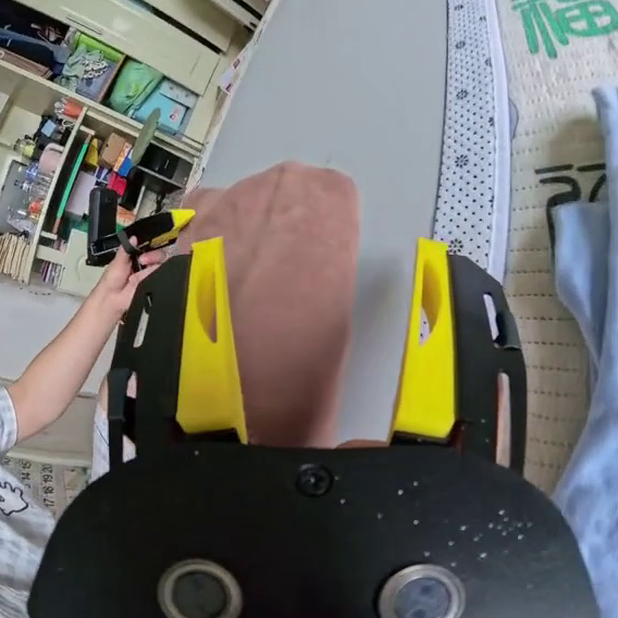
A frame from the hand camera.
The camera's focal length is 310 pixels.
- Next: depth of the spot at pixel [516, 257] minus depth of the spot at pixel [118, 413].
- 7.7 cm
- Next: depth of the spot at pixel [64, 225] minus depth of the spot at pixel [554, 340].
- 145.9 cm
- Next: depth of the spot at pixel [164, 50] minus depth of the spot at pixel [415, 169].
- 125.5 cm
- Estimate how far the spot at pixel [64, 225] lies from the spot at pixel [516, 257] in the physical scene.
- 228.3 cm
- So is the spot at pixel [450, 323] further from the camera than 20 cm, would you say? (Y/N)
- N
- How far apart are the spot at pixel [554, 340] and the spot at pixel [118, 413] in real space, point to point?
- 18.0 cm
